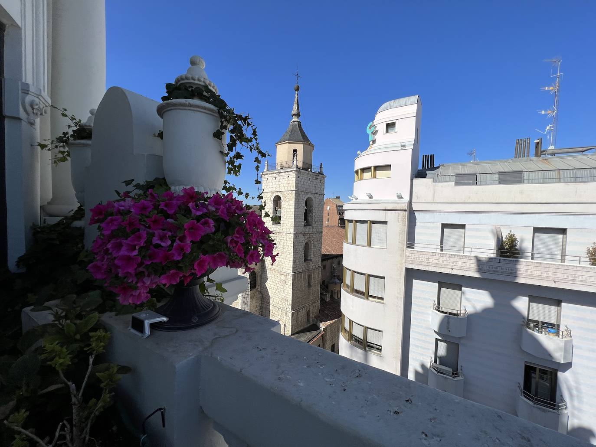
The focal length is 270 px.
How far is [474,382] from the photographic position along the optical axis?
8234 millimetres

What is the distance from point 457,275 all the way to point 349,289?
153 inches

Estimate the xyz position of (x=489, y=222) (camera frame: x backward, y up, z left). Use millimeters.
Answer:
(-8250, 40, -5954)

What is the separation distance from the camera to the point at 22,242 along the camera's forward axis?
11.5ft

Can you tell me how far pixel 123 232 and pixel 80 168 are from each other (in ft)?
10.9

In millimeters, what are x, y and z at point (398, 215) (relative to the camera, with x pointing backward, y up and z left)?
(-9578, 297, -3625)

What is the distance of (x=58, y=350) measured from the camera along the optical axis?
1.20 m

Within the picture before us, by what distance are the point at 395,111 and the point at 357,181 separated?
3051 mm

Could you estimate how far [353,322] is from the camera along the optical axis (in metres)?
10.4

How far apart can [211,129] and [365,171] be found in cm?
971

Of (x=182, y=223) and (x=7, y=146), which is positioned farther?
(x=7, y=146)

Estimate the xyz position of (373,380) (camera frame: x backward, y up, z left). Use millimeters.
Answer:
(-1107, -654, -314)

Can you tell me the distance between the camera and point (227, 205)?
1532 millimetres

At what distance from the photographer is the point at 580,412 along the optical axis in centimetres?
704

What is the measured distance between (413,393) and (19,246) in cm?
479

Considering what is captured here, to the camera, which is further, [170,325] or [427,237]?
[427,237]

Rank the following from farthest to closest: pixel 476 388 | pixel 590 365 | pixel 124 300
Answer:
pixel 476 388 → pixel 590 365 → pixel 124 300

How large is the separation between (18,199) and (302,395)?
4568mm

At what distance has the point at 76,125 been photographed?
154 inches

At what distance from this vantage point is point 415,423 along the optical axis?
87cm

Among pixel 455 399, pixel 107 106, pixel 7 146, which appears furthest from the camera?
pixel 7 146

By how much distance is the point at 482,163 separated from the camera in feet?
34.2

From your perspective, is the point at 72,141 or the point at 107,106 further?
the point at 72,141
